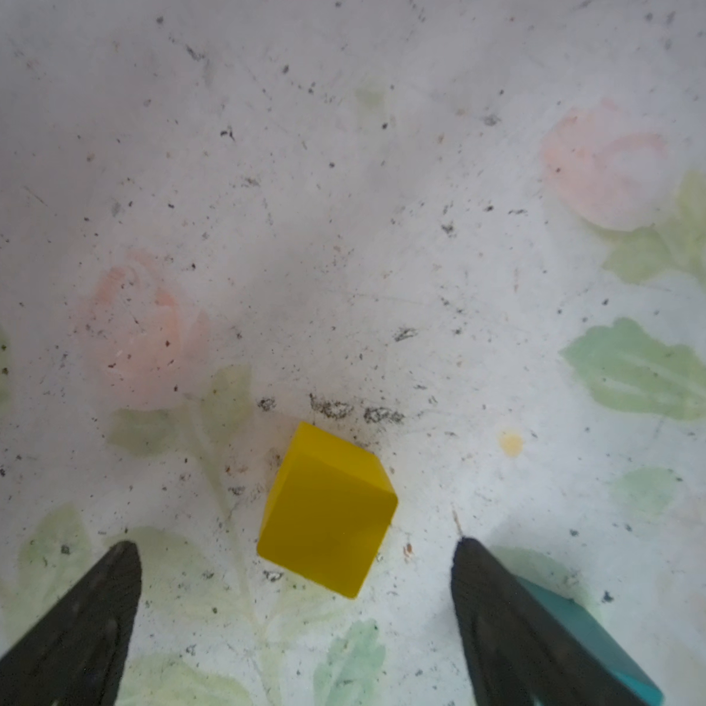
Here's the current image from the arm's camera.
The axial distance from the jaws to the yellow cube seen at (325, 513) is 1.3 cm.
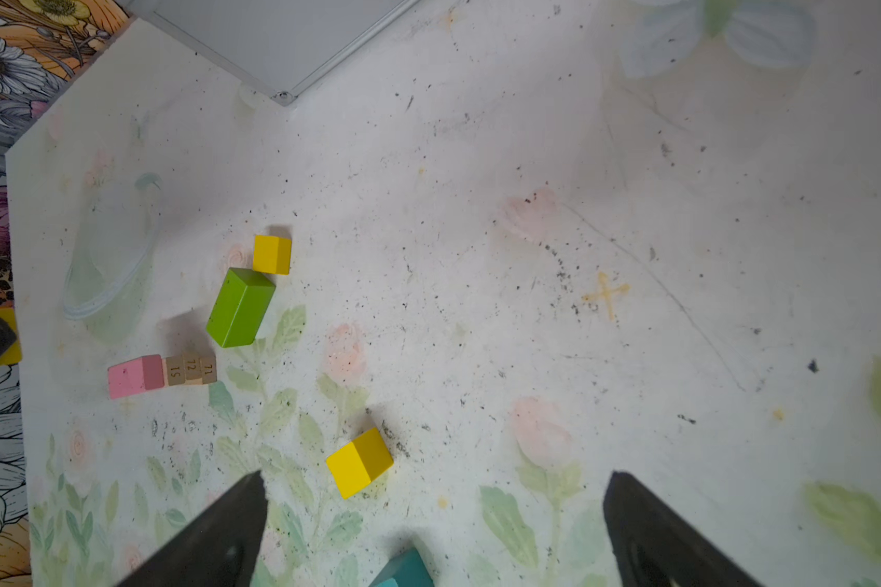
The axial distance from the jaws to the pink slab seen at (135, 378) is 18.6 cm.
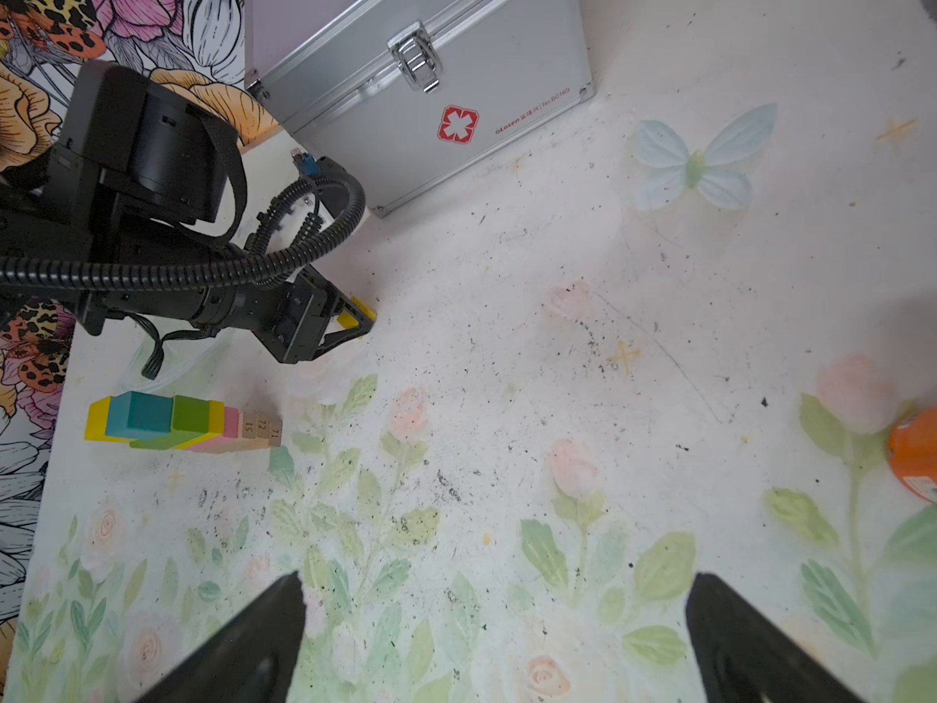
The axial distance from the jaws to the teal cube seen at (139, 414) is 21.3 cm.
